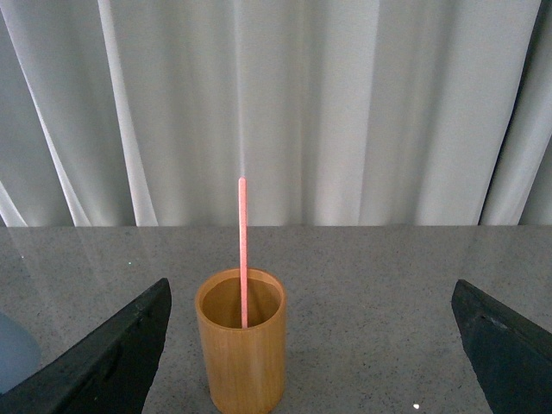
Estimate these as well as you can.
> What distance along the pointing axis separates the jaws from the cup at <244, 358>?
4.5 inches.
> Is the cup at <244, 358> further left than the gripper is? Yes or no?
Yes.
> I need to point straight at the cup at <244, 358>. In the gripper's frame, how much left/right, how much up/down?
Left by 1.4 inches, down by 7.3 inches.
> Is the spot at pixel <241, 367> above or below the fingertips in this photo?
Below.
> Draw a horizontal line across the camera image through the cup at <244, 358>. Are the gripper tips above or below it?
Above.
